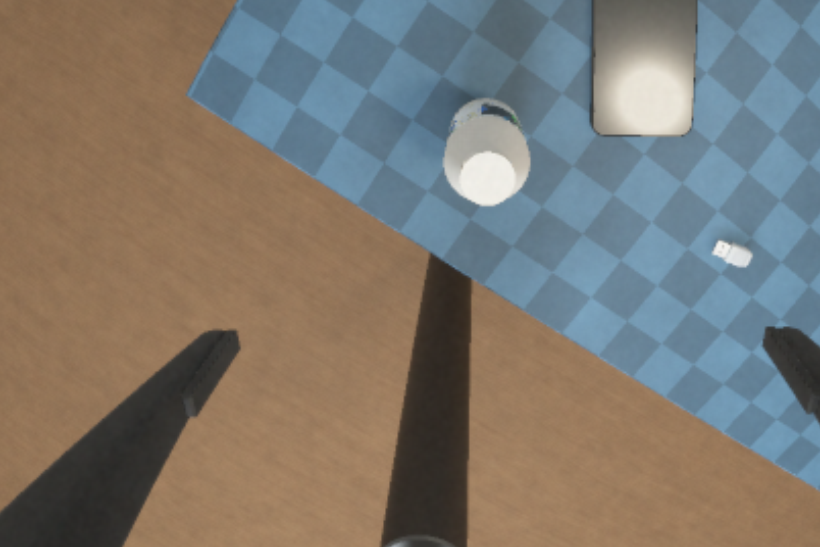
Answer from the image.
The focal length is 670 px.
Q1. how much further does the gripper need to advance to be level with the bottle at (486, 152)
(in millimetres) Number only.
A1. 241

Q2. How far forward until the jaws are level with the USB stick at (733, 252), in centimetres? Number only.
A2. 36.3

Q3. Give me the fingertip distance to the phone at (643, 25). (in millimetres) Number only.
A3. 379

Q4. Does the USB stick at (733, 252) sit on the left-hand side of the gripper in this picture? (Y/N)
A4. N

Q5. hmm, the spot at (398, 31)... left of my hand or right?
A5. left

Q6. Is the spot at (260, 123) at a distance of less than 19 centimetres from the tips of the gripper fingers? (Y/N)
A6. N

